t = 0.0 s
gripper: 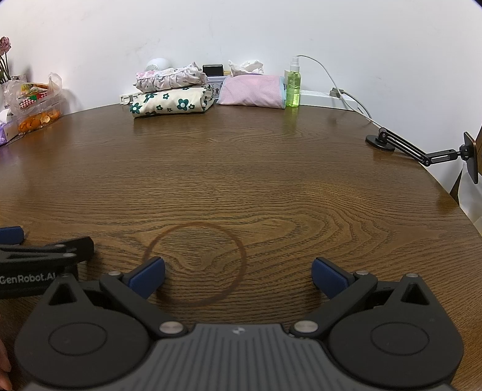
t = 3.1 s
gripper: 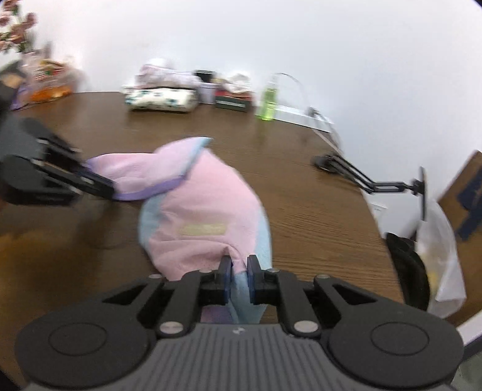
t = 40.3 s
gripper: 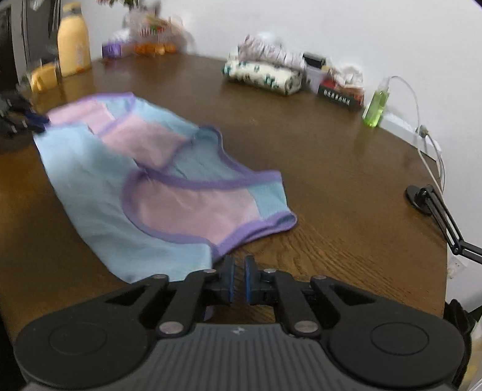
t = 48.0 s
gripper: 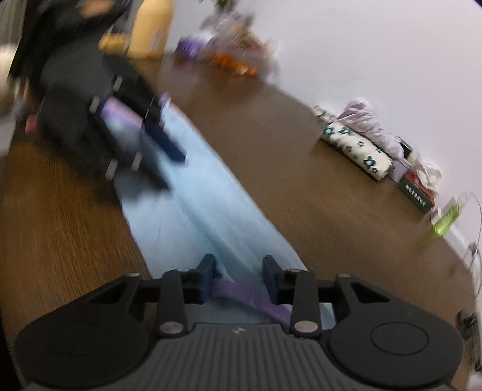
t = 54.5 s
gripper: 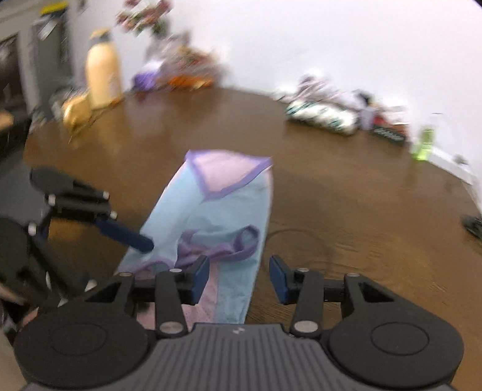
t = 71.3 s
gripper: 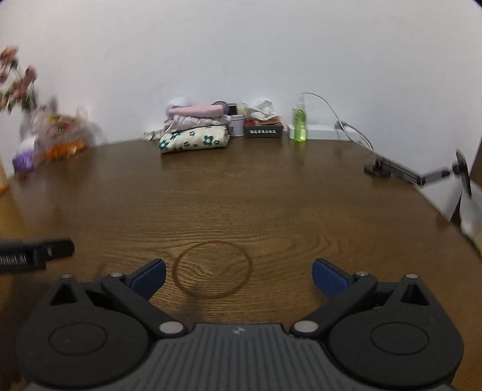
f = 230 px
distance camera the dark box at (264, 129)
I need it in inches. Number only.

24.9

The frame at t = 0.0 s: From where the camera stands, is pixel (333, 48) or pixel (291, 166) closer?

pixel (291, 166)

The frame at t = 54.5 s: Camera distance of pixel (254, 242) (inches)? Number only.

9.2

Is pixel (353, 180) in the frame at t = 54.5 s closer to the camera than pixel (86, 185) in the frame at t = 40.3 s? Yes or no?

no

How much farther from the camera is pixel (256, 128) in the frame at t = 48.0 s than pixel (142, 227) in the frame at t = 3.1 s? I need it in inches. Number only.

7.1

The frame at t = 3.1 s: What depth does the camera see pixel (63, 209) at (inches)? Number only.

9.4

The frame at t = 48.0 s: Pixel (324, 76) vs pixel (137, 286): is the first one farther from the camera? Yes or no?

yes

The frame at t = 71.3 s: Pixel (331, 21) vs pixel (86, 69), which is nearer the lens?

pixel (331, 21)

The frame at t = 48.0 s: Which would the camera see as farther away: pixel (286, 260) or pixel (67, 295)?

pixel (286, 260)

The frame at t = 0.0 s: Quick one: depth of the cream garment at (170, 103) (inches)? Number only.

17.1

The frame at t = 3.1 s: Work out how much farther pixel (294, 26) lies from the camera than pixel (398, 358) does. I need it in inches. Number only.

19.7

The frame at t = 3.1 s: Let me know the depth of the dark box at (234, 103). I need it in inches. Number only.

24.6

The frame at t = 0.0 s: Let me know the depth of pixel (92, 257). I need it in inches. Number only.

6.1

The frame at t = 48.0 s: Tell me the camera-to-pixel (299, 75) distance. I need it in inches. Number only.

29.1

